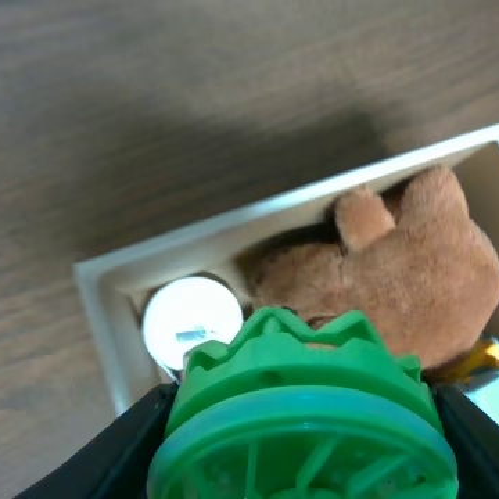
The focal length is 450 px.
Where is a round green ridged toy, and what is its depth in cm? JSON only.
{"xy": [307, 423], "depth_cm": 6.3}
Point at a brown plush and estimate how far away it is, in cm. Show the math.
Pixel: (410, 270)
Edges: (336, 204), (422, 367)
Size in pixels = sqrt((422 - 336)^2 + (367 - 204)^2) = 184 px
Real size ≈ 8.5 cm
Distance from the camera = focal length * real size / size in pixels = 450 * 8.5 / 184 = 20.8 cm
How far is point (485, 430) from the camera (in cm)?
7.2
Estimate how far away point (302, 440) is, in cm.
6.5
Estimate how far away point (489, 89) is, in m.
0.316
